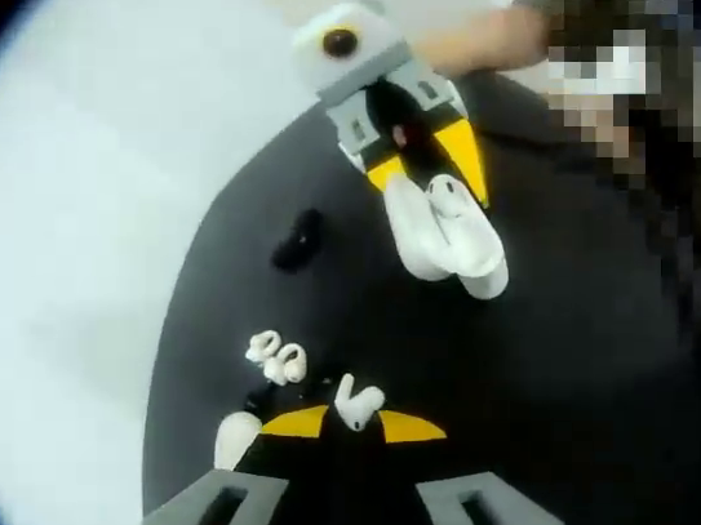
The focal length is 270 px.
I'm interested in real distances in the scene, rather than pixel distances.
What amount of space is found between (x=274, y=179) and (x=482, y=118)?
0.311 metres

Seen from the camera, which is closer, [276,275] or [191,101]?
[276,275]

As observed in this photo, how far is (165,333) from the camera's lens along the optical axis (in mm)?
431

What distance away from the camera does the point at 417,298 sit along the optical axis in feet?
0.439

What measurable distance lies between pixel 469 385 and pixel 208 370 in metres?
0.251

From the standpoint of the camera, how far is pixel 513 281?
4.15 inches

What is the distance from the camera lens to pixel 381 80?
168 millimetres

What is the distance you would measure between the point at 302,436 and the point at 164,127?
2.546ft

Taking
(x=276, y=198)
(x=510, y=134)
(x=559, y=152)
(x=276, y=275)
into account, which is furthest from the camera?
(x=276, y=198)

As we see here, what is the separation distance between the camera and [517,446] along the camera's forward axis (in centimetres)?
6.9

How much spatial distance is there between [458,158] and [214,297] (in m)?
0.315

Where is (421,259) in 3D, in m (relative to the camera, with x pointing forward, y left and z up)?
(0.092, -0.024, 0.001)

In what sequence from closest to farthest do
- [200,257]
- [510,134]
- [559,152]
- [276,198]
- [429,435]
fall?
1. [429,435]
2. [559,152]
3. [510,134]
4. [276,198]
5. [200,257]

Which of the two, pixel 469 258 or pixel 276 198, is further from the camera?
pixel 276 198

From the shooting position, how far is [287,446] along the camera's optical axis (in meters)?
0.071

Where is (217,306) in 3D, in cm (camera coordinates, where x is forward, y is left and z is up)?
(29.7, 15.9, -5.0)

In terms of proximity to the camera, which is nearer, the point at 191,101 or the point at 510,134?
the point at 510,134

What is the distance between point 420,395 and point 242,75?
69.4cm

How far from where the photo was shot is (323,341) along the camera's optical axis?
0.159 meters

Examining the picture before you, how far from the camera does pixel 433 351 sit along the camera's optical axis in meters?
0.114

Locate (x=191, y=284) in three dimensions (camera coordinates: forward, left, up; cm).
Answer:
(43.7, 28.9, -3.5)

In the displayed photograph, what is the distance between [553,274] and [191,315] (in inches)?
16.59

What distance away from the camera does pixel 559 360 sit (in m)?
0.076
